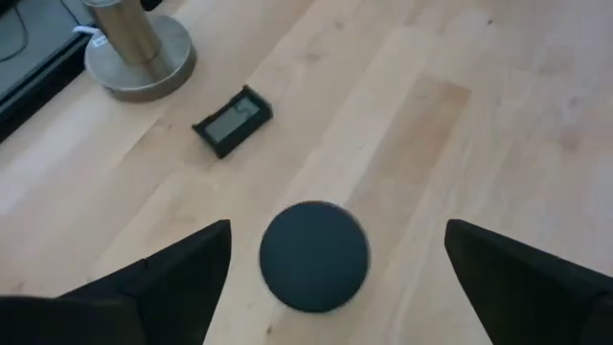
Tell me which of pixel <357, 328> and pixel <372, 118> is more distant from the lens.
Pixel <372, 118>

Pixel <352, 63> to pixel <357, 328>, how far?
9.0 inches

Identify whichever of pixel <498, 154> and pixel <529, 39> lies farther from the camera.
Pixel <529, 39>

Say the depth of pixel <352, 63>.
11.7 inches

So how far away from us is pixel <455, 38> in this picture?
12.0 inches

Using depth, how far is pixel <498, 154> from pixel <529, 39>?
5.6 inches

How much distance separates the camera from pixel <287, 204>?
9.4 inches

